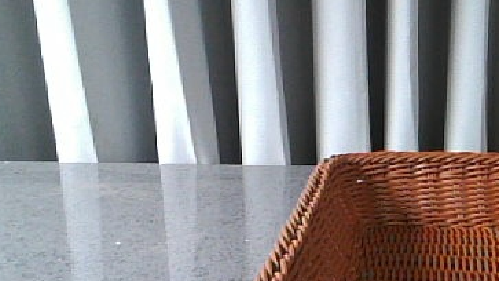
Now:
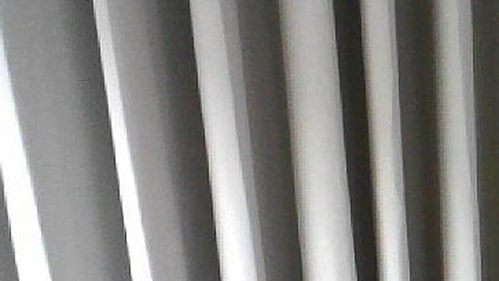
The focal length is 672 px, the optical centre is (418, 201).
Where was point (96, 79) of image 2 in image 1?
out of view
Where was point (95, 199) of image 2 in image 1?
out of view
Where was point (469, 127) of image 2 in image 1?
out of view
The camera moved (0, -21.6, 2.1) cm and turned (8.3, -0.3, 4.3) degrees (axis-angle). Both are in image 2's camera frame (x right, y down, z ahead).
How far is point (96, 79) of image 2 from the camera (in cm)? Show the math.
Match in image 1: out of view, so can't triangulate
Estimated depth: about 73.6 cm
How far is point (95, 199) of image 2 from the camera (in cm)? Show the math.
Match in image 1: out of view, so can't triangulate
Estimated depth: about 74.4 cm
